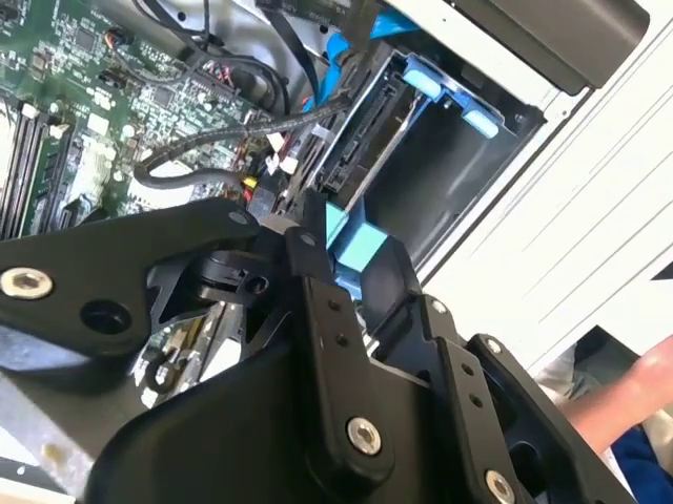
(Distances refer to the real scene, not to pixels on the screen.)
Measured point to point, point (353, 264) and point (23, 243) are 16.2 cm apart.
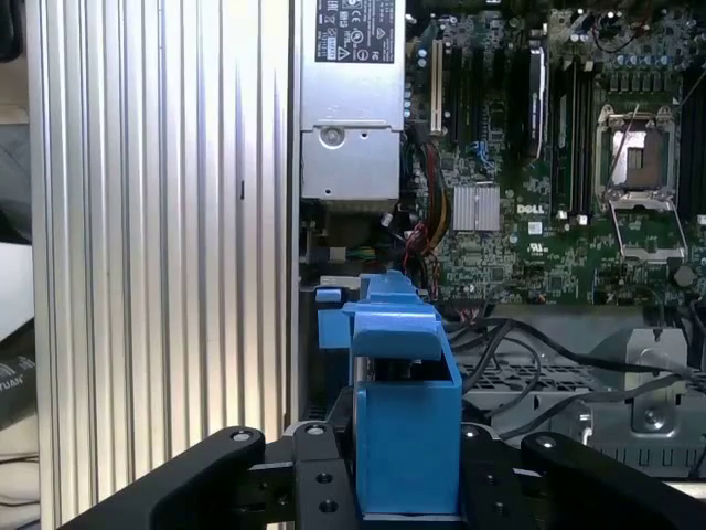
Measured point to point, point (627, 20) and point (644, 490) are 47.1 cm apart.
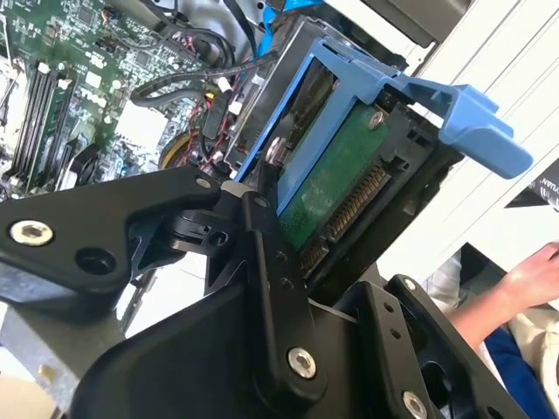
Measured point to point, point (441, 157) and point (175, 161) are 28.3 cm apart.
